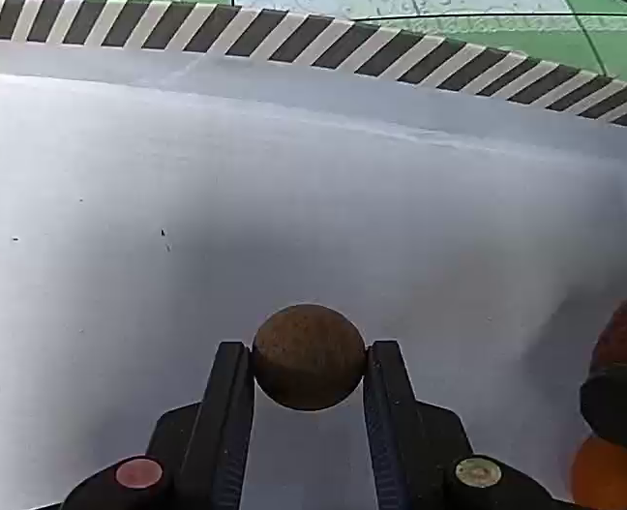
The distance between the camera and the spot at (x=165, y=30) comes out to 15.5cm.
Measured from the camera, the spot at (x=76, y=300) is 15.5cm away.
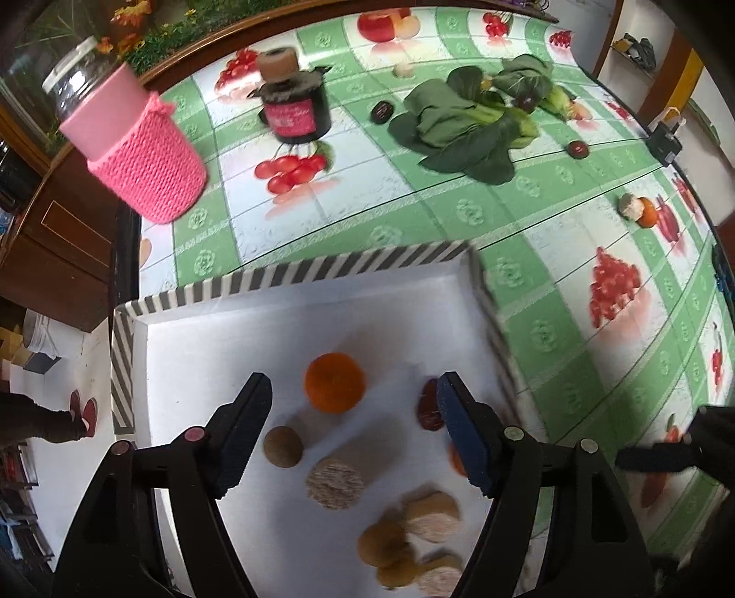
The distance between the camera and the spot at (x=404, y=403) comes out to 14.8cm.
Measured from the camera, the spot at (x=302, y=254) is 18.8cm away.
